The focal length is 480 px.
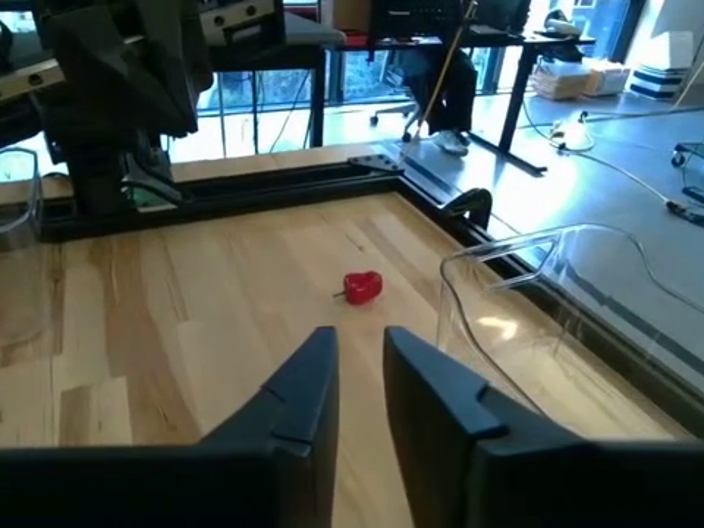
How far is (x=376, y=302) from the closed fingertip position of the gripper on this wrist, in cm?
33.7

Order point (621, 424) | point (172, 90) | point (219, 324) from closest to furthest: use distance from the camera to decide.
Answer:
1. point (172, 90)
2. point (621, 424)
3. point (219, 324)

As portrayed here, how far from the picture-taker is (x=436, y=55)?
8.435 ft

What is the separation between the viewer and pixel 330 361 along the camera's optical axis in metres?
0.08

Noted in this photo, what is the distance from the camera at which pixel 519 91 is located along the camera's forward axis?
316.2 centimetres

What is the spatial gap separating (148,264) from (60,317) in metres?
0.10

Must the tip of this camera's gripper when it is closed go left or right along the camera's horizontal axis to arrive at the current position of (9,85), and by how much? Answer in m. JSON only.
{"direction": "left", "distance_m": 0.175}

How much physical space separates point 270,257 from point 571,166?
3230mm

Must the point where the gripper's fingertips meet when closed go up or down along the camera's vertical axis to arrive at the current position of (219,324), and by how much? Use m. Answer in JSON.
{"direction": "down", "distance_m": 0.033}

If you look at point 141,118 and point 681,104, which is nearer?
point 141,118

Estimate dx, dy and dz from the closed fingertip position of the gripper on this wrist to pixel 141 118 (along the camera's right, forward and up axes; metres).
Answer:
(-0.106, 0.114, 0.089)

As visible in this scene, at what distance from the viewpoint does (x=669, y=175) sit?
3234mm

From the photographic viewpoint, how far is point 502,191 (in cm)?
284.0

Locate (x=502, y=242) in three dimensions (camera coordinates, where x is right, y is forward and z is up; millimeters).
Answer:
(107, 348, 15)

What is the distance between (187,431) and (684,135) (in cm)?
474.4

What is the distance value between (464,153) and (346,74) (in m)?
1.06

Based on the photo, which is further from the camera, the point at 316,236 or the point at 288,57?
the point at 288,57

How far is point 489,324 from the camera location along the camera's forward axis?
0.43 metres

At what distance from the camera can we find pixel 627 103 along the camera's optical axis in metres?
4.79

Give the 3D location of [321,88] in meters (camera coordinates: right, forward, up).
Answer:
(-0.164, 2.531, 0.935)

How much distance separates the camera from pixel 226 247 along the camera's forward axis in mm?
507

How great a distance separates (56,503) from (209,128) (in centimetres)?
307.7

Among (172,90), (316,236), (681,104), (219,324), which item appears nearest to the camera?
(172,90)

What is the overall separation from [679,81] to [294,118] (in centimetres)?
407.8

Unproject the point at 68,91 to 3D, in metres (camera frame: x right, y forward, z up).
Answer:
(-0.149, 0.239, 0.090)

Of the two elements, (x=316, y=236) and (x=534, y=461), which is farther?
(x=316, y=236)

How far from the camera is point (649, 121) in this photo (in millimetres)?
4288
